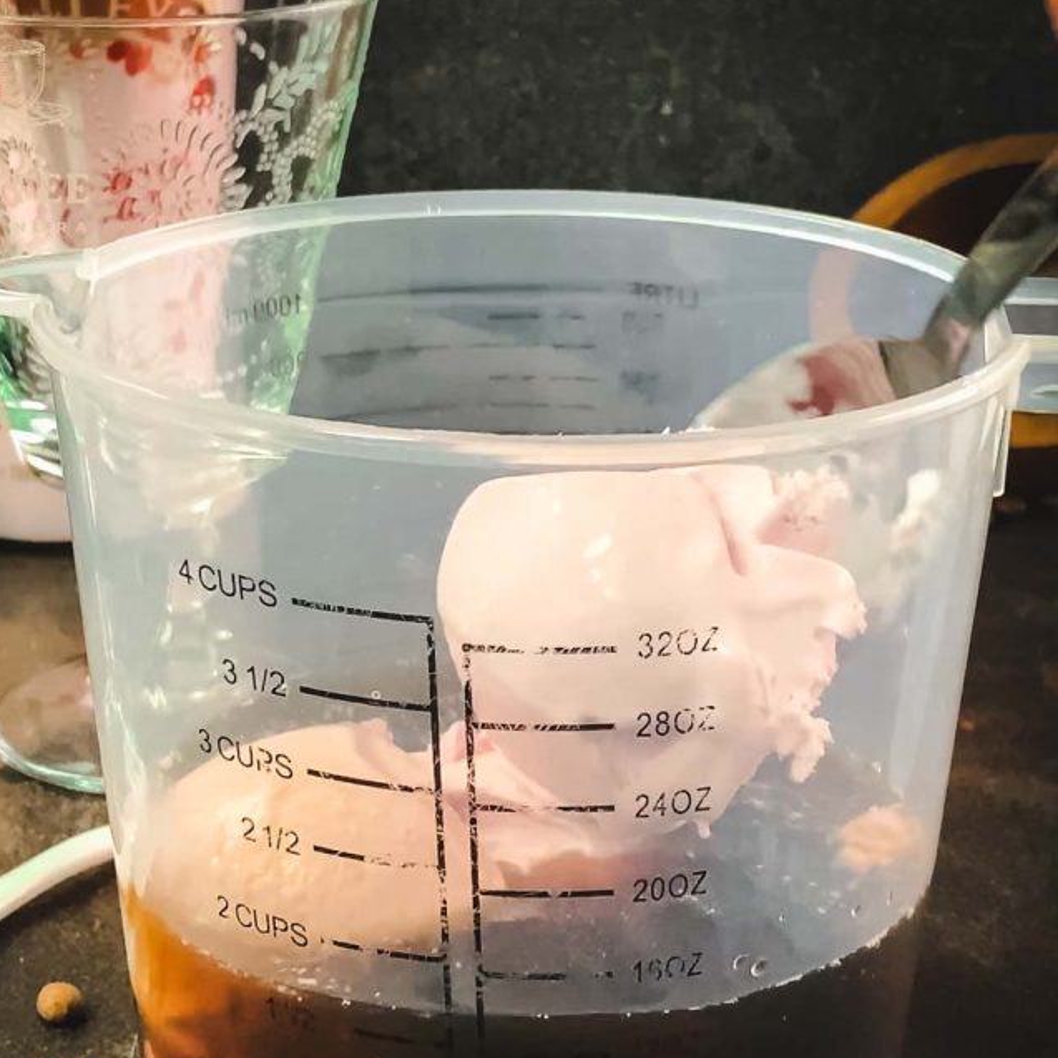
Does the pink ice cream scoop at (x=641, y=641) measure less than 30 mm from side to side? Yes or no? No
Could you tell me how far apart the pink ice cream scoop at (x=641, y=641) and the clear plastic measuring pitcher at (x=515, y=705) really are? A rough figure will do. 17 mm
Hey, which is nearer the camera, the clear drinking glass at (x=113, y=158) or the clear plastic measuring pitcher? The clear plastic measuring pitcher
